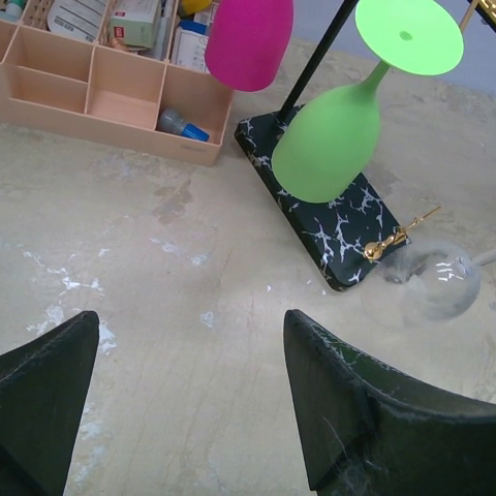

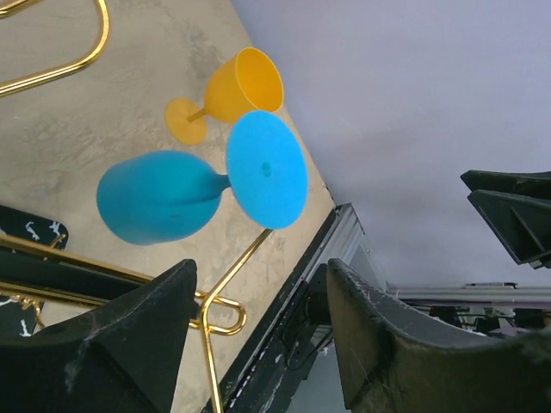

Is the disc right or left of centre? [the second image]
left
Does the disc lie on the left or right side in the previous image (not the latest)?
right
